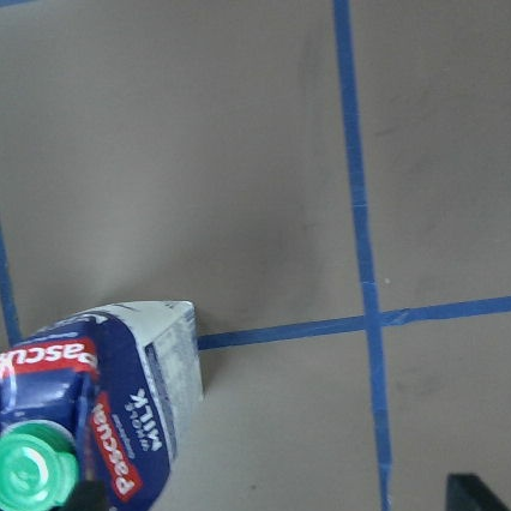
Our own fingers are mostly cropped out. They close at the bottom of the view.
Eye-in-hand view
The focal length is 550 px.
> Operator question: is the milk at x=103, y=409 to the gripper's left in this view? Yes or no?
yes
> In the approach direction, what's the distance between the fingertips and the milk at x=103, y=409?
0.068 m
